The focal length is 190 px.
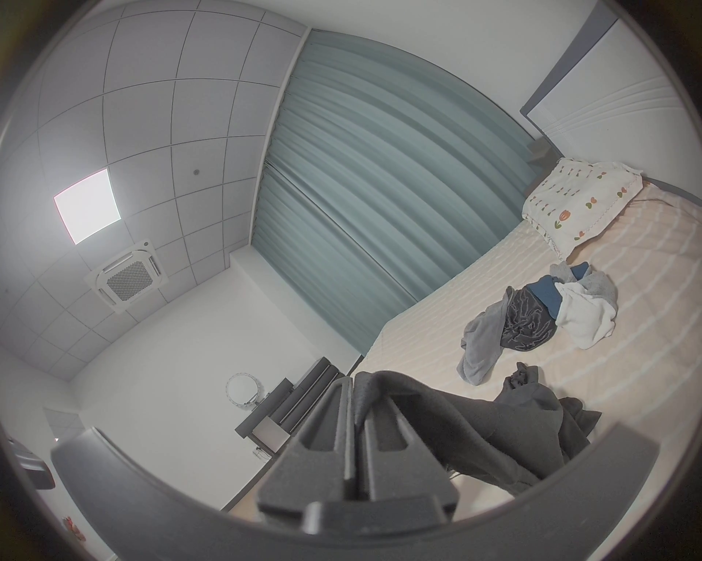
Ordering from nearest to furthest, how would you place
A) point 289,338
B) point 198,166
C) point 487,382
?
point 487,382, point 198,166, point 289,338

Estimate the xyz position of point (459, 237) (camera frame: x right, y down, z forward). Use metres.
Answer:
(0.893, -0.356, 1.398)

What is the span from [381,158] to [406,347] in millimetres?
1480

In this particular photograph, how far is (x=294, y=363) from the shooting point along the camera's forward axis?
286.7cm

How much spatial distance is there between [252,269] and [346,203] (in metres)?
2.120

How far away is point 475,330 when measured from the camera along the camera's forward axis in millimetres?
500

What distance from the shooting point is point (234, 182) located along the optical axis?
201.9 centimetres

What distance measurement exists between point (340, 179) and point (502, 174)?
139.0 centimetres

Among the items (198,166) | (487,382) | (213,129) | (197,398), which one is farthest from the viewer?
(197,398)

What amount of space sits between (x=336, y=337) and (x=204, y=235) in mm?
2566

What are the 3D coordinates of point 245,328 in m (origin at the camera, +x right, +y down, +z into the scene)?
(-1.732, 0.781, 2.815)

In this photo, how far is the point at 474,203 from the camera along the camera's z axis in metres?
1.214

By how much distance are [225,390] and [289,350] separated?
3.913ft

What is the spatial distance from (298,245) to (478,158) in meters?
2.254

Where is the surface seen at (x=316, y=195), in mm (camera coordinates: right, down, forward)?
(-371, -938, 1962)

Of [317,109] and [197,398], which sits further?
[197,398]

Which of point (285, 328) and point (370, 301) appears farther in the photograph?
point (285, 328)

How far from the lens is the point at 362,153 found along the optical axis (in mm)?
1472

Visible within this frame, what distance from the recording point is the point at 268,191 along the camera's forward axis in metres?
2.355

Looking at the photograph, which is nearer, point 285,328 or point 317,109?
point 317,109

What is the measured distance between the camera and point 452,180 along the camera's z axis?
122.6 centimetres

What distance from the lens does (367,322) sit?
2546 millimetres

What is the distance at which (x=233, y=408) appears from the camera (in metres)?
2.116
